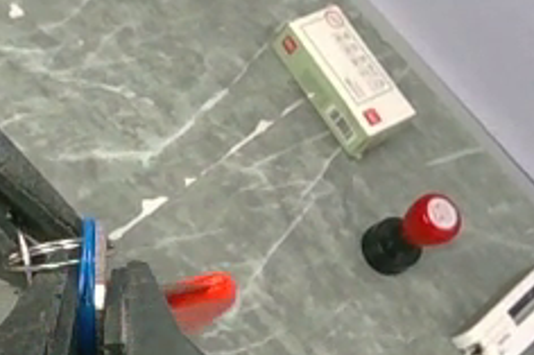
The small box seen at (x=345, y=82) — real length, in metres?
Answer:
The actual length of the small box seen at (x=345, y=82) is close to 0.111 m.
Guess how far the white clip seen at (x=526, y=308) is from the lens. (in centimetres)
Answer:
Measured from the camera, the white clip seen at (x=526, y=308) is 66.0 cm away.
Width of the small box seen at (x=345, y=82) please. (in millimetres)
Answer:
The real width of the small box seen at (x=345, y=82) is roughly 59 mm.
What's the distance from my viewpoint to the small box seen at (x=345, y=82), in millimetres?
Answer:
Seen from the camera, the small box seen at (x=345, y=82) lies at a depth of 682 mm.
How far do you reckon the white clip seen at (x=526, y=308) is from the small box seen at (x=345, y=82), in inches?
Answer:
The Euclidean distance from the white clip seen at (x=526, y=308) to the small box seen at (x=345, y=82) measures 8.5 in.
